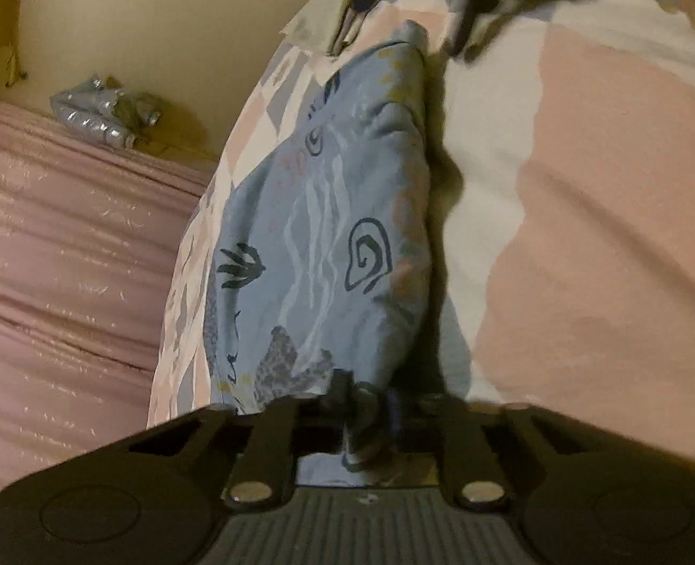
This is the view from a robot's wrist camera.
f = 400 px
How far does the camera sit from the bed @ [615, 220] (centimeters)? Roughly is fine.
8 centimeters.

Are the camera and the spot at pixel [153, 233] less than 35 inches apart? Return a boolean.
False

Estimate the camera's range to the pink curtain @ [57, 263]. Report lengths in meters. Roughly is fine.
1.47 meters.

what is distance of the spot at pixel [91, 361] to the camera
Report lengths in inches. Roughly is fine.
56 inches.

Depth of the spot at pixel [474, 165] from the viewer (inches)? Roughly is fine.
5 inches.

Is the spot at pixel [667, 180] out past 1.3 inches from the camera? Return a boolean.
True

